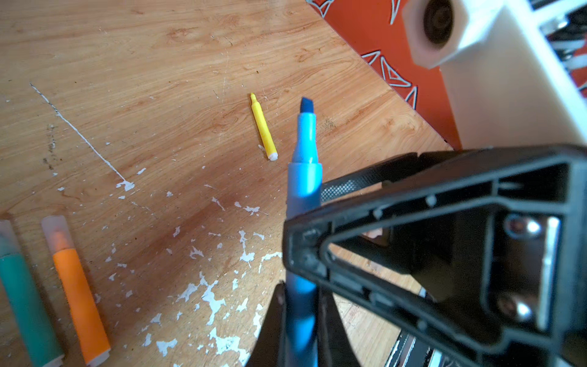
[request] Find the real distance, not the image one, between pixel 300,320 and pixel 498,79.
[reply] The real-world distance between pixel 300,320 and pixel 498,79 is approximately 11.5 centimeters.
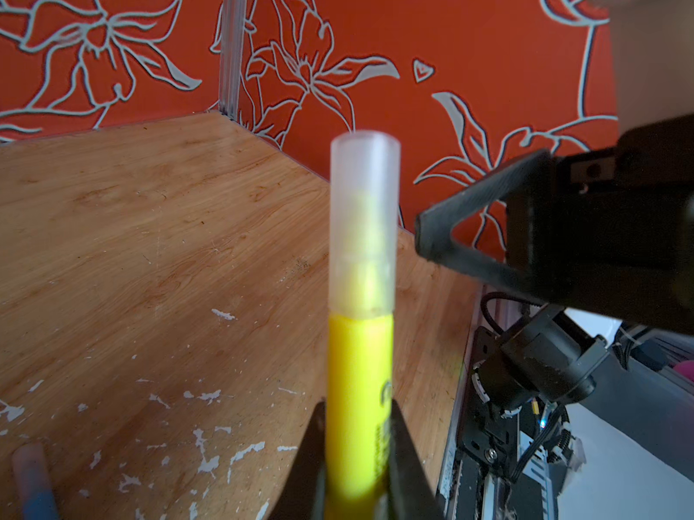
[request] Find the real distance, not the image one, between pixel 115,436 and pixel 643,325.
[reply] The real-world distance between pixel 115,436 and pixel 643,325 is approximately 35.5 centimeters.
